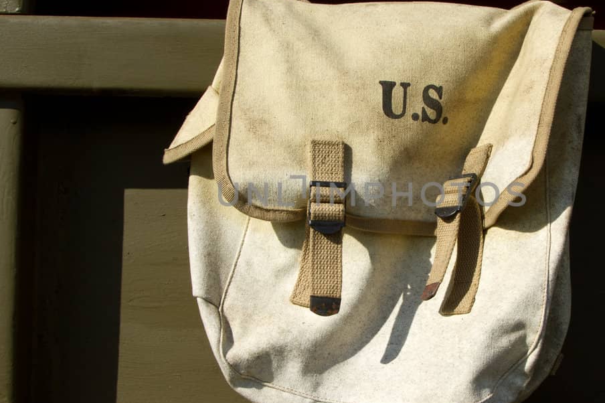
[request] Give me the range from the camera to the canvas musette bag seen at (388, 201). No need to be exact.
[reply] 886 mm
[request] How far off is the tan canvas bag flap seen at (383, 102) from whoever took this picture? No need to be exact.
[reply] 882 mm
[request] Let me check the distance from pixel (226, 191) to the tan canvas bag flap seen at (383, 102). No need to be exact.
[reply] 136 mm
